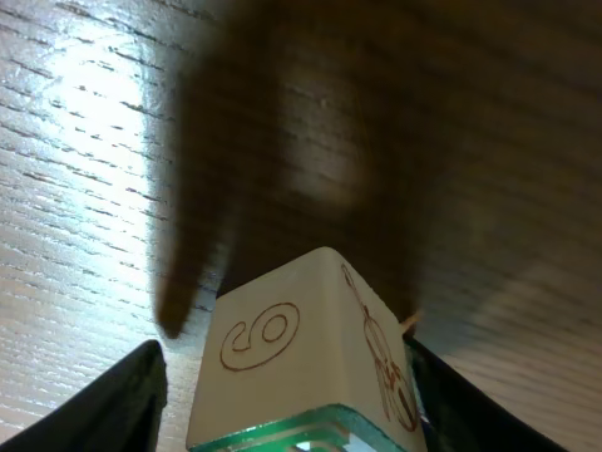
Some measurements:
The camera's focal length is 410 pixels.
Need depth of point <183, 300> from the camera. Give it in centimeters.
8.7 centimeters
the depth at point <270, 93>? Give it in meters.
0.058 meters
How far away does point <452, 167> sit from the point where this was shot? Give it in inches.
2.6 inches
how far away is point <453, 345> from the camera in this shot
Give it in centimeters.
9.7 centimeters
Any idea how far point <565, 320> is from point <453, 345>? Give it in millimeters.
23 millimeters
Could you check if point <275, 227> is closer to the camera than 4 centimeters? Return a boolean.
false
